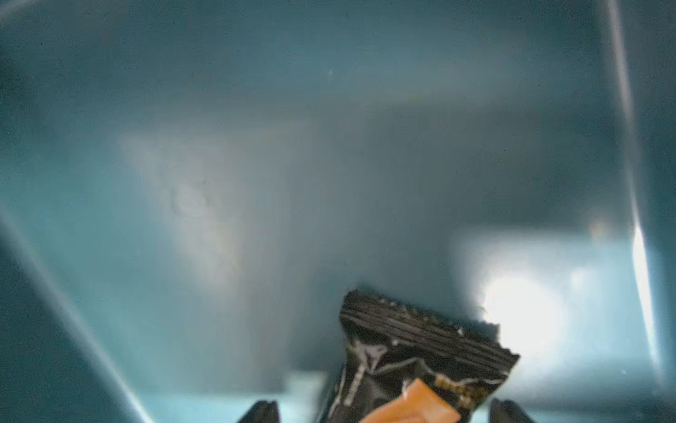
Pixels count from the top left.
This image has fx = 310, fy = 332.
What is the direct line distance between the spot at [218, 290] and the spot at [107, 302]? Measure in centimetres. Roughly 4.0 centimetres in a straight line.
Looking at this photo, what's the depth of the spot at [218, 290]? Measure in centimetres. It's about 10.4 centimetres away.
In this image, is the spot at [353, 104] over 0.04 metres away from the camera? Yes
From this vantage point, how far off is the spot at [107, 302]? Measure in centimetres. That's 11.2 centimetres.
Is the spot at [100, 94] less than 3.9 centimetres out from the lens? No
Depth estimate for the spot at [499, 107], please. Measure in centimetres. The spot at [499, 107] sits about 7.8 centimetres away.
